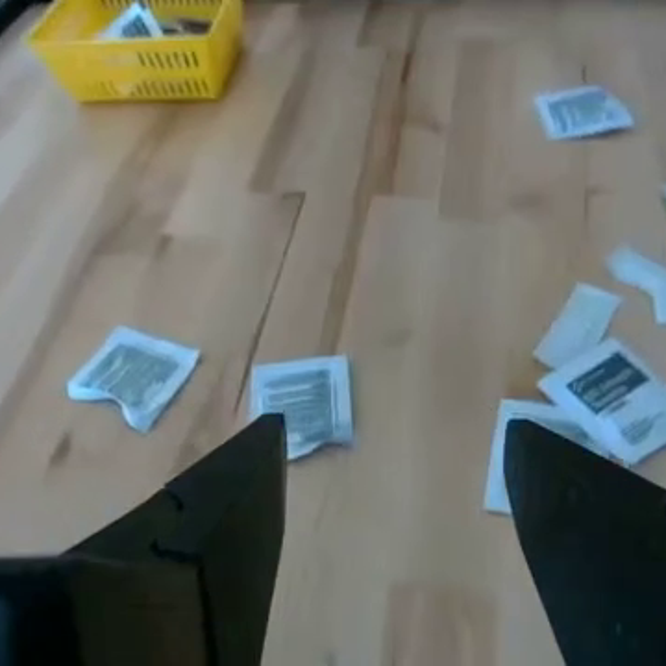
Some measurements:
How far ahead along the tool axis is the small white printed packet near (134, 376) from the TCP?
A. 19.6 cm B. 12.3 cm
A
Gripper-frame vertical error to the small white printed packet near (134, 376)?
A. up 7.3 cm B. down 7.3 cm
B
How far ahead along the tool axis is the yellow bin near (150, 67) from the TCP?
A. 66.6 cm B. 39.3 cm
B
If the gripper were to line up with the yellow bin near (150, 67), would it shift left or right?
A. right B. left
B
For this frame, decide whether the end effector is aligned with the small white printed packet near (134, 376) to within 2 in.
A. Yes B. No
B
